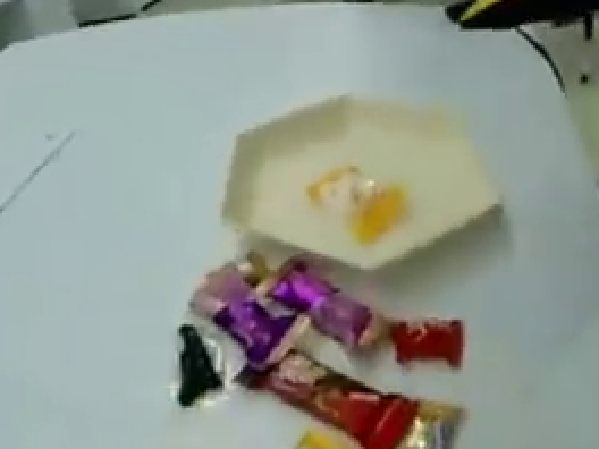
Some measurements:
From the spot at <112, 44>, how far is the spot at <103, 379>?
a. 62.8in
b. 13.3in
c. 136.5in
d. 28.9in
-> d
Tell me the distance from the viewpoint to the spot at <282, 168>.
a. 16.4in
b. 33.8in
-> a
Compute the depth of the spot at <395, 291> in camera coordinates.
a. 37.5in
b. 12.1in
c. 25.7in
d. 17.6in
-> b
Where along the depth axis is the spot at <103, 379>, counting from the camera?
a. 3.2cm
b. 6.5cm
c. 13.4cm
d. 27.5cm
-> d
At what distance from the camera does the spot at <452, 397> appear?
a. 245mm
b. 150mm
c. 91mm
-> a
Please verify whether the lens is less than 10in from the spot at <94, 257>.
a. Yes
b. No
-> b
